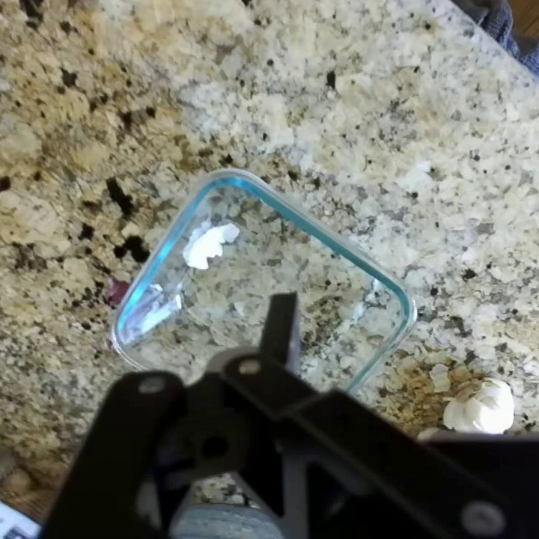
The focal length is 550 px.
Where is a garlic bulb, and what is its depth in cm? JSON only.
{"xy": [479, 412], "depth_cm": 40.4}
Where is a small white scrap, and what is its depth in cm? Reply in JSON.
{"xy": [203, 248], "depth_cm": 40.4}
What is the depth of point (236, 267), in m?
0.42
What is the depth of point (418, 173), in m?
0.38
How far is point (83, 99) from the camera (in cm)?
38.2
